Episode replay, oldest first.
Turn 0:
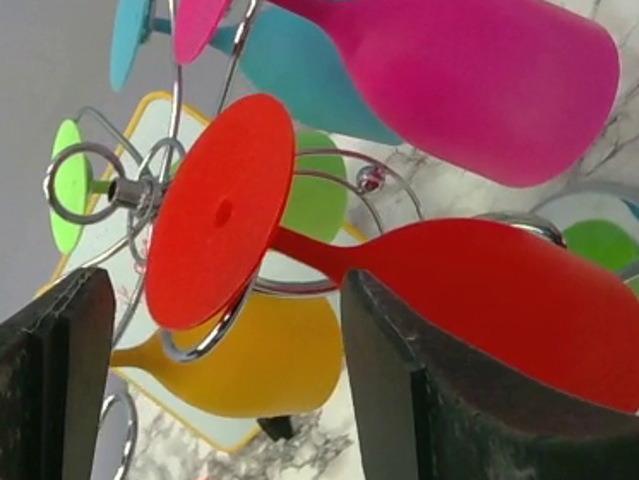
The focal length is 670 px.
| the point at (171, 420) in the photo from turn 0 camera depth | 969 millimetres |
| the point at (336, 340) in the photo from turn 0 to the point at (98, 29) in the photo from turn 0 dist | 373 millimetres |
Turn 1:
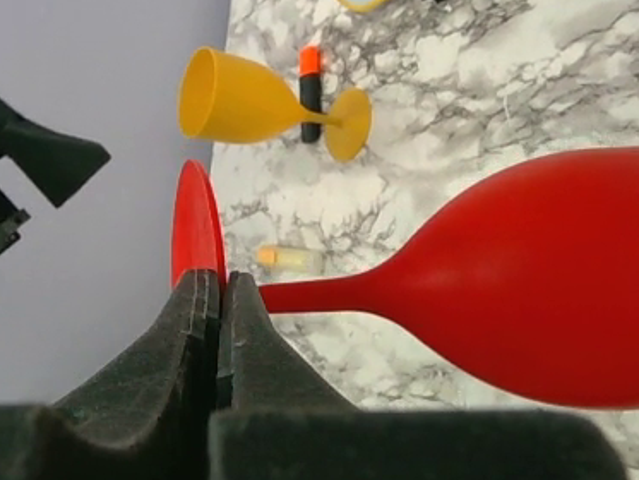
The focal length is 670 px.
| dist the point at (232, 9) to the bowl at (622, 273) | 876 millimetres |
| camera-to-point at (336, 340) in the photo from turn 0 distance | 408 millimetres |
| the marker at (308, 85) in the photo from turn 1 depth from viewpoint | 716 millimetres |
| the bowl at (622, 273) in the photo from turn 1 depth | 176 millimetres |
